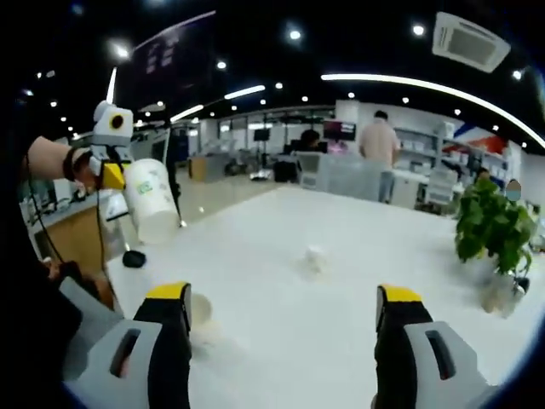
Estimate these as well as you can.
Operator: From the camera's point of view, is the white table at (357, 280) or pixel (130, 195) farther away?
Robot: The white table at (357, 280).
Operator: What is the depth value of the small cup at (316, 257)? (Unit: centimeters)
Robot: 39.4 centimeters.
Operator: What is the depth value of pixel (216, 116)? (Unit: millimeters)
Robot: 5075 millimeters.
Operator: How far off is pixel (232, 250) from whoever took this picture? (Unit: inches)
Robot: 21.1 inches.
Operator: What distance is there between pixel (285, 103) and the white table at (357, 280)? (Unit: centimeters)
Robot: 588.4 centimeters.
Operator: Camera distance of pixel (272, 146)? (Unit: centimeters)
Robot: 534.2 centimeters.
